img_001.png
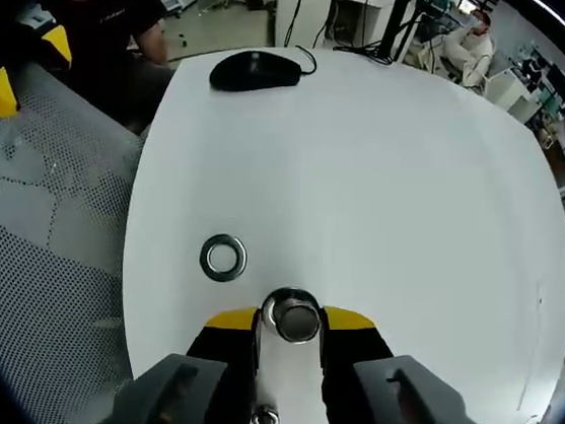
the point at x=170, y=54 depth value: 1622 mm
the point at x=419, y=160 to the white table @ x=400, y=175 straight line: 42 mm
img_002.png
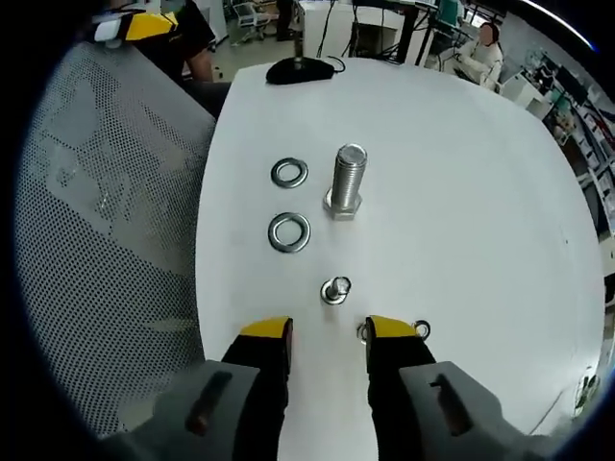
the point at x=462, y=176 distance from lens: 199 mm
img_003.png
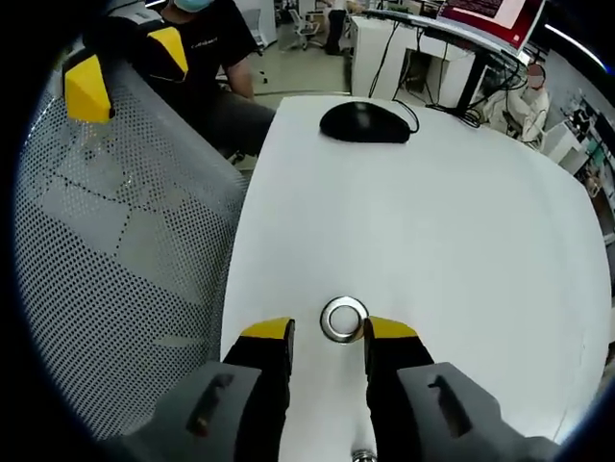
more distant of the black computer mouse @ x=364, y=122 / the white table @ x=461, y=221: the black computer mouse
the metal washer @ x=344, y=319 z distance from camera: 141 mm
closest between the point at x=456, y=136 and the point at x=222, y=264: the point at x=222, y=264
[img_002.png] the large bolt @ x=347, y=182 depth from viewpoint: 130 mm
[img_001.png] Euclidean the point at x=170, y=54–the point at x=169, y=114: 2388 mm
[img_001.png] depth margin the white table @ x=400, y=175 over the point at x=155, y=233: 30 mm
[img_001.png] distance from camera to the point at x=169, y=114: 211 mm
